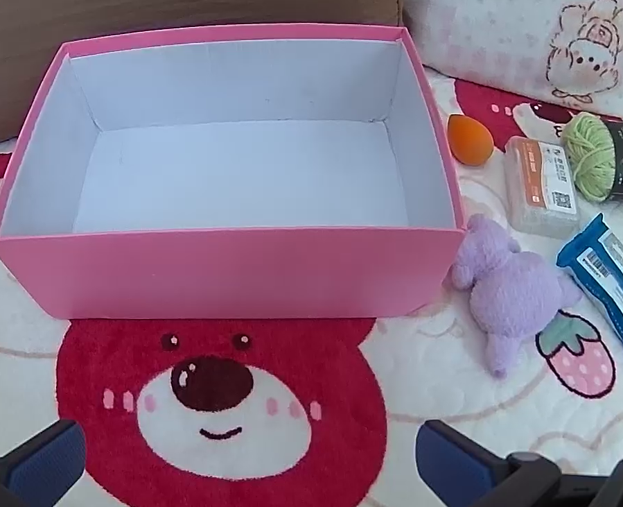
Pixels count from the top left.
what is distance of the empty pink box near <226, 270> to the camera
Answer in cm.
30.6
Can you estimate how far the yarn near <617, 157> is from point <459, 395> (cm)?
26.4
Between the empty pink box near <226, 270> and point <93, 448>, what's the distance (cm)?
15.0
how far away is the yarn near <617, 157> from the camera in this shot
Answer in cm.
40.5
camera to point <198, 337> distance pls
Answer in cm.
35.3
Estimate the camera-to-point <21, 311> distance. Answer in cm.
35.8
